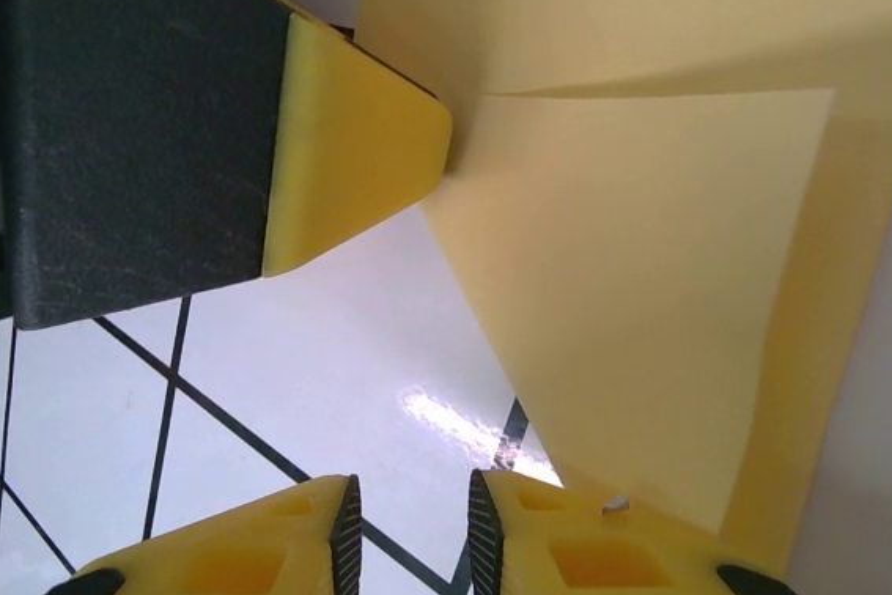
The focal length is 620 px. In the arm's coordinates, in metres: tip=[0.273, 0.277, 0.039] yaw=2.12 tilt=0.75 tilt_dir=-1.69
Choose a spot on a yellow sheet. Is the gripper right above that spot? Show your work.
Yellow sheet: at (666, 296)
Going straight down, the gripper lands at: (504, 455)
Gap right in the image ≈ 0.030 m
Gap up in the image ≈ 0.030 m
Image right, in the arm's axes = (cos(yaw), sin(yaw)) = (cos(2.12), sin(2.12)) = (-0.522, 0.853)
Image up, in the arm's axes = (-sin(yaw), cos(yaw)) = (-0.853, -0.522)
Move = gap right · image right + gap up · image up = 0.030 · (-0.522, 0.853) + 0.030 · (-0.853, -0.522) = (-0.041, 0.010) m
Goal = tip + move = (0.273, 0.277) + (-0.041, 0.010) = (0.232, 0.287) m
Length of the move = √((-0.041)² + 0.010²) = 0.042 m
Lined up (within 0.02 m)? 0.042 ≥ 0.02, so no
